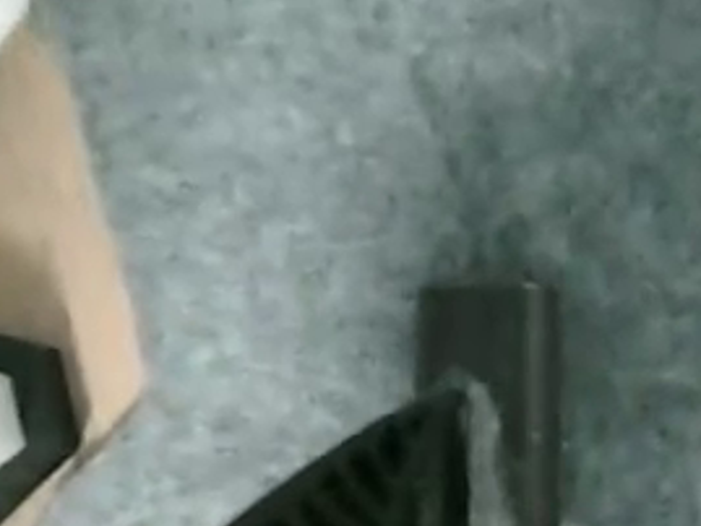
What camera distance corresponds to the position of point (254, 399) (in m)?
0.150

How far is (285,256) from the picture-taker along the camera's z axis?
5.94 inches

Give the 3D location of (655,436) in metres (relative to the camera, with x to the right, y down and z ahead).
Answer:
(0.038, 0.022, 0.145)

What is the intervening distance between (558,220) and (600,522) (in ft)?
0.125

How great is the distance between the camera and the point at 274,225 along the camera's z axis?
0.151m

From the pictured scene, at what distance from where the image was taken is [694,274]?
0.479ft

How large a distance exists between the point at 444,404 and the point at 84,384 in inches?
2.14

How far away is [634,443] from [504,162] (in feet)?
0.129

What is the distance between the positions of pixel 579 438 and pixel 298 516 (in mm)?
52

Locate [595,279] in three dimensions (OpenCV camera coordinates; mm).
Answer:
(31, 2, 147)

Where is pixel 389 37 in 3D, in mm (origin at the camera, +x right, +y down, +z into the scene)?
(5, -29, 152)

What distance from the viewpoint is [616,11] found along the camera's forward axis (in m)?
0.149

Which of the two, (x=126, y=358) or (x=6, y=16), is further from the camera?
(x=126, y=358)

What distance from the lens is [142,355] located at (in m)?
0.152

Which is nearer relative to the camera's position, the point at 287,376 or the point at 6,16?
the point at 6,16

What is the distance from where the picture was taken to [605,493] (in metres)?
0.145

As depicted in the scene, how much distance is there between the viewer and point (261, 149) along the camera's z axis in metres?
0.152

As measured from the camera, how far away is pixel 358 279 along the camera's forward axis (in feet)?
0.492

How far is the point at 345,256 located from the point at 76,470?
0.133ft

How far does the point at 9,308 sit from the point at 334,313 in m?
0.039
